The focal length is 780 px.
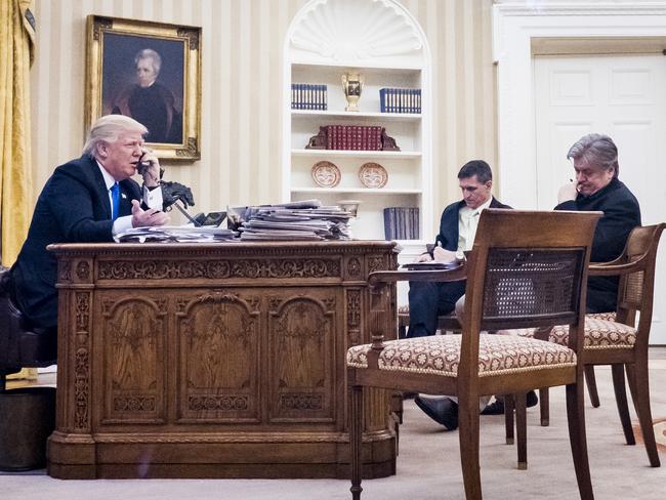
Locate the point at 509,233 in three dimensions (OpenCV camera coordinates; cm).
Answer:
(44, -4, 195)

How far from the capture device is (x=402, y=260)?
5781mm

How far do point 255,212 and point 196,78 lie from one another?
3.13 metres

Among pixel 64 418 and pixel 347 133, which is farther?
pixel 347 133

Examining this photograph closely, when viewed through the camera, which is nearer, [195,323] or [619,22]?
[195,323]

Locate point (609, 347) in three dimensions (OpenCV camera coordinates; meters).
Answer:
(0.93, 0.33, 2.64)

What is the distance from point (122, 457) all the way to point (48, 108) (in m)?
3.40

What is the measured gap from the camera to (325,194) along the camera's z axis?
5.99m

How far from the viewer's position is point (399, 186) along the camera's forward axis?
6086 millimetres

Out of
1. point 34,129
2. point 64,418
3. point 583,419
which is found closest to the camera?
point 583,419

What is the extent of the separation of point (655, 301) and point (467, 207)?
2.65 metres

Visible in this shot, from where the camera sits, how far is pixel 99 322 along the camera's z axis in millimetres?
2584

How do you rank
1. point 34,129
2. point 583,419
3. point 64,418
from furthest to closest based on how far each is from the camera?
point 34,129
point 64,418
point 583,419

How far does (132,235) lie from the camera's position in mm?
2650

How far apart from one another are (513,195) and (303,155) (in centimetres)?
161

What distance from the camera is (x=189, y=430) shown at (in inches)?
101

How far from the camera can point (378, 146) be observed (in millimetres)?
5891

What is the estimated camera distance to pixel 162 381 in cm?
258

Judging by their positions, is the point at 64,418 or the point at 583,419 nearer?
the point at 583,419

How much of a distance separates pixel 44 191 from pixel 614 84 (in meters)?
4.85

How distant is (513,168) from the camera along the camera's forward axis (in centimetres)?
591

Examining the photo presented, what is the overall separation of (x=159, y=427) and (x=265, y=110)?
354 cm

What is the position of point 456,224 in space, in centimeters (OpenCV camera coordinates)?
(70, -14, 442)
